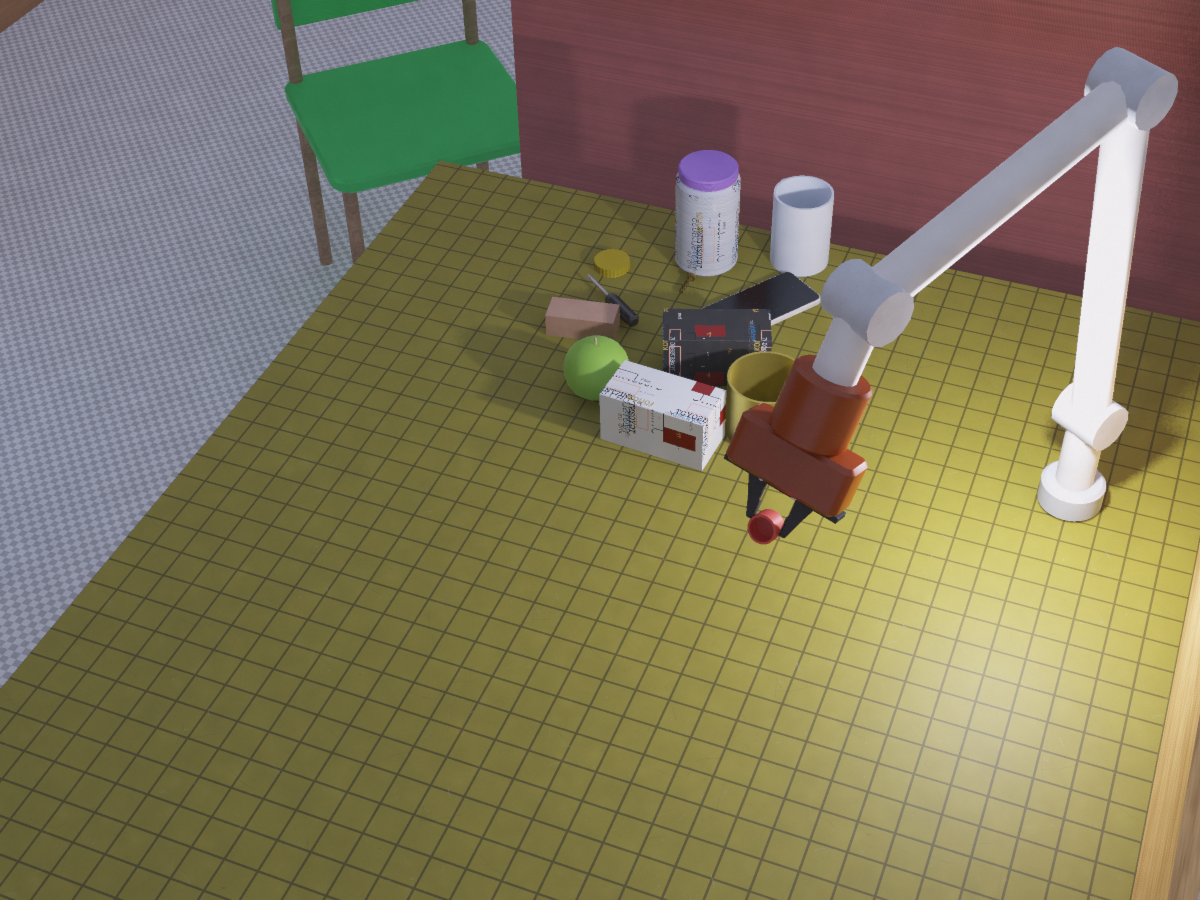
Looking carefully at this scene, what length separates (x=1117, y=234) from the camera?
154.7 centimetres

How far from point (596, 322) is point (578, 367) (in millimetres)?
124

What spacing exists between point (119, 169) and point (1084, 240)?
248.1 cm

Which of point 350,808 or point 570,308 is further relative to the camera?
point 570,308

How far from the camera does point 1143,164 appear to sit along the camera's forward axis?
1.496 meters

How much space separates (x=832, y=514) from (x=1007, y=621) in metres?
0.382

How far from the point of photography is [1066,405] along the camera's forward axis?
1.749 metres

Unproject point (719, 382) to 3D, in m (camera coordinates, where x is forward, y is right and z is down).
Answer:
(1.996, 0.144, -0.081)

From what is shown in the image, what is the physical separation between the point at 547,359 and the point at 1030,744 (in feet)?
2.496

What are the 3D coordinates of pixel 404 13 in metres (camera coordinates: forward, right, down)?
(4.523, -0.532, -1.188)

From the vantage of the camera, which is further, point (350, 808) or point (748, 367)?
point (748, 367)

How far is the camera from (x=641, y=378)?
190.6 centimetres

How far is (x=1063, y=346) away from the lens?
2041 millimetres

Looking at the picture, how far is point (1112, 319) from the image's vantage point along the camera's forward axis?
162.9cm

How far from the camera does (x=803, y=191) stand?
84.68 inches

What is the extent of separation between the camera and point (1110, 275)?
5.202 feet
